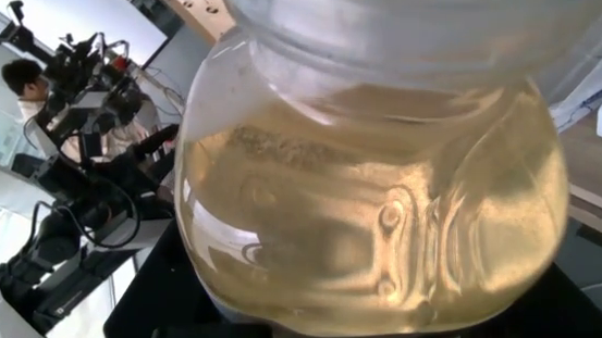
[INFO] the surface at (14, 301) distance from viewpoint: 571 mm
[INFO] camera depth of the surface at (51, 257): 572 mm
[INFO] the surface at (101, 228) depth estimate: 581 mm
[INFO] the surface at (598, 262) vs the surface at (95, 204) nearer: the surface at (95, 204)
[INFO] spatial distance the surface at (548, 79) to the surface at (598, 262): 672 mm
[INFO] the surface at (75, 252) depth from viewpoint: 587 mm
[INFO] lens-to-surface at (548, 79) distance: 551 mm
